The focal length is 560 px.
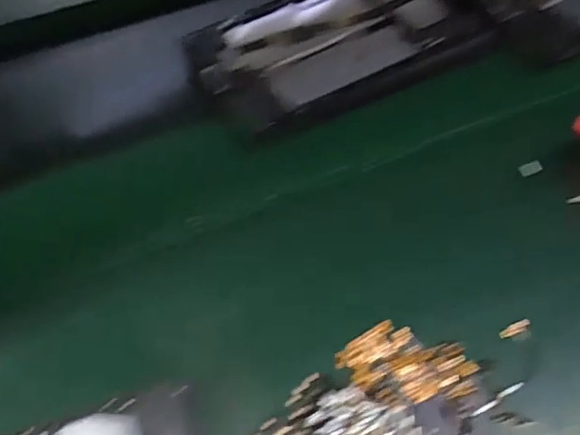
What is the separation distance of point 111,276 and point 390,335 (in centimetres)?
23.6

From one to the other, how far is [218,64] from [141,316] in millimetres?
231

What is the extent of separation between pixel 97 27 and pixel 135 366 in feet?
1.20

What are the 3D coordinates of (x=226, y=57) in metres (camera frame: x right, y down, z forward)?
(-0.057, -0.143, 0.511)

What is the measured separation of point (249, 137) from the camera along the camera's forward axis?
0.51m

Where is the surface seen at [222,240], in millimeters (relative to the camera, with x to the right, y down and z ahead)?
(-62, 21, 508)

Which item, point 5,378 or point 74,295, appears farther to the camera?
point 74,295

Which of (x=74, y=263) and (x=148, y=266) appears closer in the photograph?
(x=74, y=263)

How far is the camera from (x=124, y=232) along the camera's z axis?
46.6cm

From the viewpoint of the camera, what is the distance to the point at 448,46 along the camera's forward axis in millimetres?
502

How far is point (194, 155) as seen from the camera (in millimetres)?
500

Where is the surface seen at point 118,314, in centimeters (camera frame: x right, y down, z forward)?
(-14.2, 8.0, 45.5)

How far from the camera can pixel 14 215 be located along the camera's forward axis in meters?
0.40

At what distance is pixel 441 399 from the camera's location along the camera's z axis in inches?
12.86

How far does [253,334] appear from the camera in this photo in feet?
1.65

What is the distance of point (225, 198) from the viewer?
513 millimetres

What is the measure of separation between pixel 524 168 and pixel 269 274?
233 mm

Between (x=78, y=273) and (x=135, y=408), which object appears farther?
(x=78, y=273)

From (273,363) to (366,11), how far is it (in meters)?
0.34

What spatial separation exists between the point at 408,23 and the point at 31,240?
1.245ft

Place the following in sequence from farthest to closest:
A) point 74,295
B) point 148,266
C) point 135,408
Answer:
point 148,266, point 74,295, point 135,408

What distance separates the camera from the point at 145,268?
47.4cm

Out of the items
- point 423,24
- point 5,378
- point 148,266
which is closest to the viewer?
point 5,378
